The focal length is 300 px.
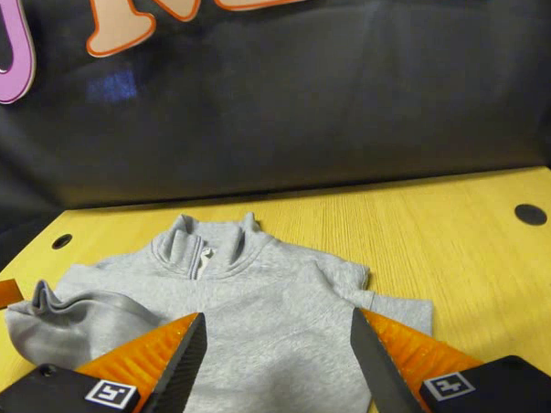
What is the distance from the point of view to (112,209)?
56.7 cm

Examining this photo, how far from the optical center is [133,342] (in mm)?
111

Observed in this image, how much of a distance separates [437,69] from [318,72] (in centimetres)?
19.1

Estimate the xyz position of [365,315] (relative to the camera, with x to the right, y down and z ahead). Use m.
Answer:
(0.047, 0.065, 0.139)

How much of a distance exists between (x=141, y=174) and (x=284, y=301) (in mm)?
382

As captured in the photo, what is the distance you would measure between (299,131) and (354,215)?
0.17 meters

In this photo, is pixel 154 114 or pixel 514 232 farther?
pixel 154 114

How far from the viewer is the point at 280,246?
1.184ft

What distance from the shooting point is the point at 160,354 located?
0.10m

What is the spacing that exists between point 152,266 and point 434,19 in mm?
599

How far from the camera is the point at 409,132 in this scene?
0.42 m

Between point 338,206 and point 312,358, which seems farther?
point 338,206

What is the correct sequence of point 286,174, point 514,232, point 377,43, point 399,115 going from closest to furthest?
point 514,232, point 377,43, point 399,115, point 286,174

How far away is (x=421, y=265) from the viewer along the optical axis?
1.027 feet

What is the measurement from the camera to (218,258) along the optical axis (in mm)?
374

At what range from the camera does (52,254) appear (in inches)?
18.40

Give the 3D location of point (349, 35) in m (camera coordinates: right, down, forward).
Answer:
(0.108, -0.281, 0.351)
